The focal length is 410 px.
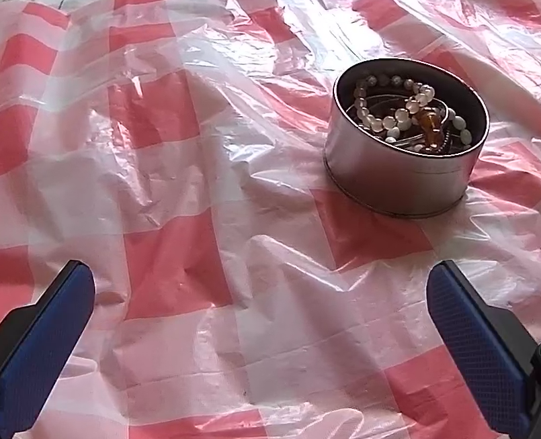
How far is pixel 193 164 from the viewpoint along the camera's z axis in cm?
23.9

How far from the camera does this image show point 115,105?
255 millimetres

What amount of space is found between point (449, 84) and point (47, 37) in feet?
1.150

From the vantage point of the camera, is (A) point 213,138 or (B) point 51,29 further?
(B) point 51,29

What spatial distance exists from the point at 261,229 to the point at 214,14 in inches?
9.47

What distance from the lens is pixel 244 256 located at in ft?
0.692

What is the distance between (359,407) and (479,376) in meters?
0.093

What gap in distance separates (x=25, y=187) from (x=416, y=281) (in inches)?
8.80

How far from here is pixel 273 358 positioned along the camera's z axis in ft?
0.591

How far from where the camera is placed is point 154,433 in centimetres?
15.3

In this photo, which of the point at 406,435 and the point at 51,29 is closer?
the point at 406,435

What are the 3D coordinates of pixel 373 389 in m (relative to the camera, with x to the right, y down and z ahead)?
(0.045, 0.076, 0.169)

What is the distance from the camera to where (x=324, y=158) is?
24.8cm

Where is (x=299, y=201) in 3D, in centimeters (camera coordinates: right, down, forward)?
(1.6, -1.0, 22.6)

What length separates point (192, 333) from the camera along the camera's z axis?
190 mm

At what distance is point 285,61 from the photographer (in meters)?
0.313

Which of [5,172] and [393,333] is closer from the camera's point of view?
[393,333]

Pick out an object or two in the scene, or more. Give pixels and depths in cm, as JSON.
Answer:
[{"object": "red-and-white checked plastic sheet", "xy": [160, 250], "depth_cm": 21.5}]
